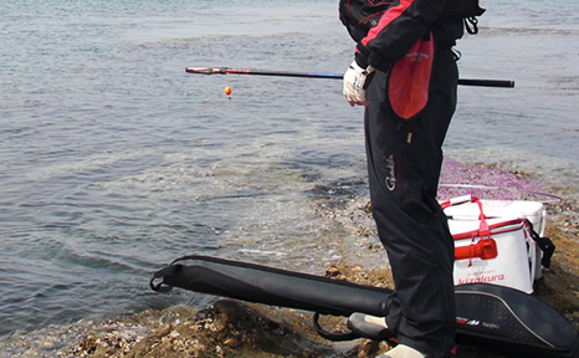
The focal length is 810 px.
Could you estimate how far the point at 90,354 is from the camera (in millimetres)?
4927

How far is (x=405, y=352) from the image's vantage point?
397 cm

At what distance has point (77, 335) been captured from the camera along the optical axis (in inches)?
206

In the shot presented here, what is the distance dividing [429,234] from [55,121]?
29.3ft

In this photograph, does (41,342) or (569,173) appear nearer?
(41,342)

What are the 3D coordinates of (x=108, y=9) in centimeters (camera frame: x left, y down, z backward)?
(695, -652, -3026)

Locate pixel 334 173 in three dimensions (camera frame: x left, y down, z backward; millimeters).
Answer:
(-503, -69, -9298)

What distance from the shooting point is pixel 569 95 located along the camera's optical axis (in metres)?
14.1

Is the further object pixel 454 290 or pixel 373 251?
pixel 373 251

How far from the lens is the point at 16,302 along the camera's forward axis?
5753 mm

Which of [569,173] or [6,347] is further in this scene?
[569,173]

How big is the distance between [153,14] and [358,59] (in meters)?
25.9

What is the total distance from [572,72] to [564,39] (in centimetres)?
621

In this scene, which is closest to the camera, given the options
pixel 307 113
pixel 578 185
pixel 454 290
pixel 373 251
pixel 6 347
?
pixel 454 290

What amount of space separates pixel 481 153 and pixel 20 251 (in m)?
5.84

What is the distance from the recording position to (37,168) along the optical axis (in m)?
9.26

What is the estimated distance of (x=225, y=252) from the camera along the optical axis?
265 inches

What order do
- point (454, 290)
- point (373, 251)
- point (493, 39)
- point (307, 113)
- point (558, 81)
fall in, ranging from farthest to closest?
point (493, 39) > point (558, 81) > point (307, 113) > point (373, 251) > point (454, 290)

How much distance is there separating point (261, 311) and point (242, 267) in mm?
287

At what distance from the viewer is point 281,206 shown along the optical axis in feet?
26.4

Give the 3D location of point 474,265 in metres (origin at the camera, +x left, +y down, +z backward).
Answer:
(-1.10, 0.51, -5.04)

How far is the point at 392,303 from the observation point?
4.29 m

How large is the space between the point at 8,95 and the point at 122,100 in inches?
81.5
